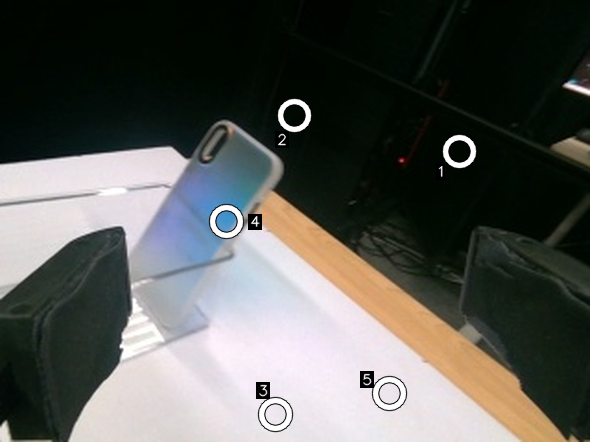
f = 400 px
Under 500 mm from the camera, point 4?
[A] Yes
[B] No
[A]

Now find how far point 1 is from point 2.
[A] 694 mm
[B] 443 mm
[A]

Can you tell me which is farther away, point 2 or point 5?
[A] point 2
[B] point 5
[A]

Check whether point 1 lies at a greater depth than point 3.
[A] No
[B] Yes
[B]

